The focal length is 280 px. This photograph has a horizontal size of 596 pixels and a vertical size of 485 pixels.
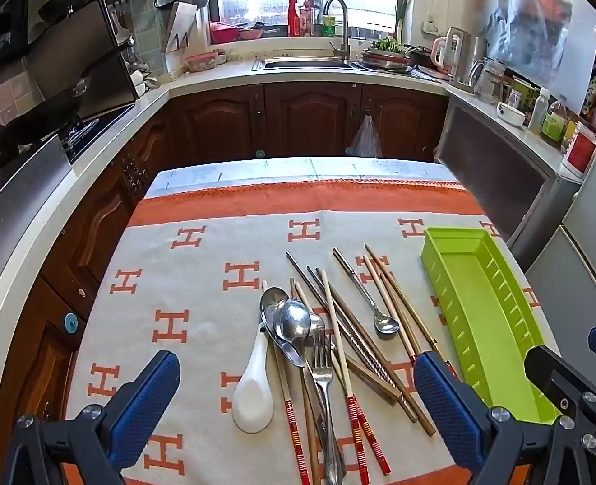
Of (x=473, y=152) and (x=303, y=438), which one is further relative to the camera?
(x=473, y=152)

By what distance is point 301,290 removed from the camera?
12.89 inches

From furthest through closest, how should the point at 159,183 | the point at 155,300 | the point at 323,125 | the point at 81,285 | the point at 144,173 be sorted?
the point at 323,125
the point at 144,173
the point at 159,183
the point at 81,285
the point at 155,300

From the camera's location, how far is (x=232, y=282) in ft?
1.112

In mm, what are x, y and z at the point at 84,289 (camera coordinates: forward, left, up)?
(417, 416, -77)

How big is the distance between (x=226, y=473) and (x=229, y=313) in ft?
0.585

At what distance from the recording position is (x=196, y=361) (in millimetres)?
262

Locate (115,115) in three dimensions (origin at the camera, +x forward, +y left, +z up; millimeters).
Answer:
(651, 546, 407)

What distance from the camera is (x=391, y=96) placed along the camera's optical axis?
93.9 cm

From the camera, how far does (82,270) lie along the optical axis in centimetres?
42.0

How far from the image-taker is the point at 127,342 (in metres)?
0.272

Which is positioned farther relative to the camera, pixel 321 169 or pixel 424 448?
pixel 321 169

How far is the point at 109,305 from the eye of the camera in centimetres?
30.8

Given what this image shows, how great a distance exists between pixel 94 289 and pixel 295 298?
17.21 inches

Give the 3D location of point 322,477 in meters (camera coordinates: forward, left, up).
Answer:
(0.181, -0.024, -0.206)

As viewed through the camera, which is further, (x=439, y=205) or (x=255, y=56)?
(x=255, y=56)

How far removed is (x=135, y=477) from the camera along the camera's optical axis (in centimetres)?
16.2

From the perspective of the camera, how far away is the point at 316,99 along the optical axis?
0.939m

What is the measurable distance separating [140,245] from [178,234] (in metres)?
0.066

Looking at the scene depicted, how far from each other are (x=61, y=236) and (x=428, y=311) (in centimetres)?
58.2

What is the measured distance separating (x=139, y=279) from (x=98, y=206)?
0.282 metres

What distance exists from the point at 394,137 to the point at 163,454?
1.219m

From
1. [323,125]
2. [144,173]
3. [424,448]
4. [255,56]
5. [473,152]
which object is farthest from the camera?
[255,56]
